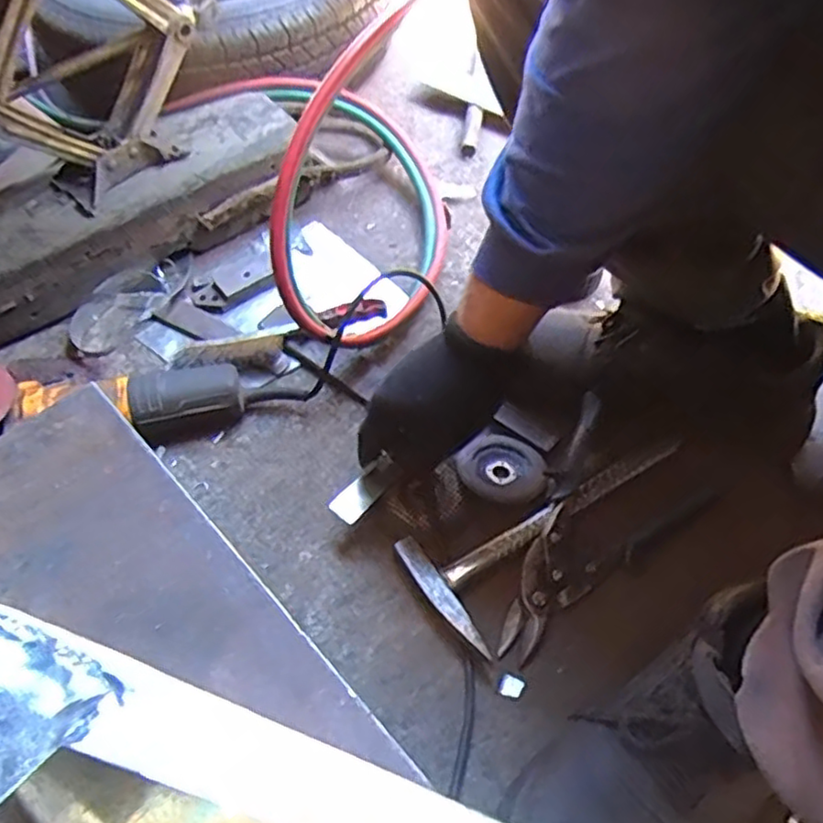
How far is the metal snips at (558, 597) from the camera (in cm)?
56.6
